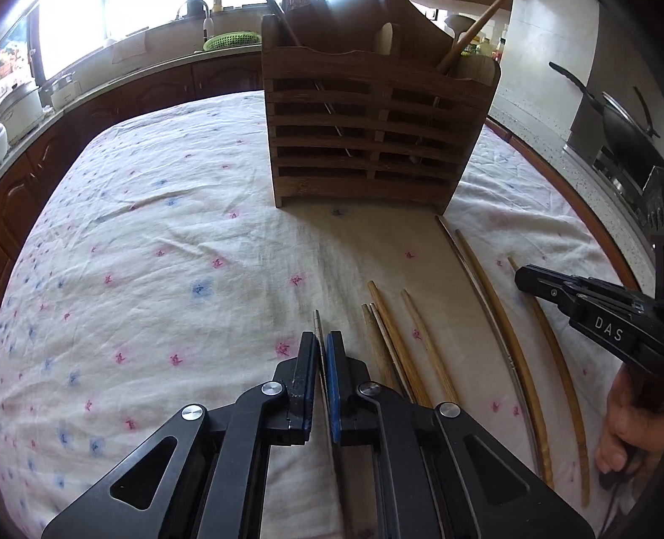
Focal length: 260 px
Prompt: How far away from the viewer does point 506,386 sit?
A) 5 in B) 10 in
Response: A)

Prompt: the camera and point 389,278 more than 4 in apart?
A) Yes B) No
Response: A)

Prompt: Point 277,107 further away than point 510,304?
A) No B) Yes
Response: A)

Prompt: Which is farther out, point 395,226 or point 476,109?
A) point 476,109 B) point 395,226
Response: B)

Prompt: How far from the camera would you say point 233,264 is?
A) 4 in B) 6 in C) 9 in D) 2 in
Response: B)

